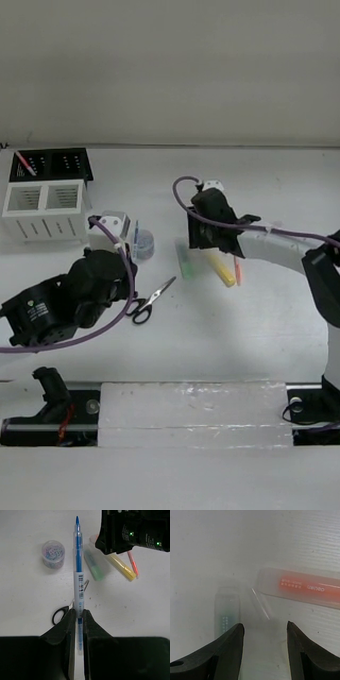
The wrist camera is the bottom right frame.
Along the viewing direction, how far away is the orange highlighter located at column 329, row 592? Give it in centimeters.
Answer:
I'd say 15.1 cm.
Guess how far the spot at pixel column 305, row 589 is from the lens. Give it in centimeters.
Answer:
Somewhere near 15.7 cm.
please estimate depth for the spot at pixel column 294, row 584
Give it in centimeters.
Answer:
Depth: 15.9 cm.
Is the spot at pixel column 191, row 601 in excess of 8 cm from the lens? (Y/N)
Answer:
Y
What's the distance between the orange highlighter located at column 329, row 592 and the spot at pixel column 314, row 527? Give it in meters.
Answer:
They're about 0.059 m apart.
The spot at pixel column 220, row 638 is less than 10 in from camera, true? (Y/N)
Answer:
Y
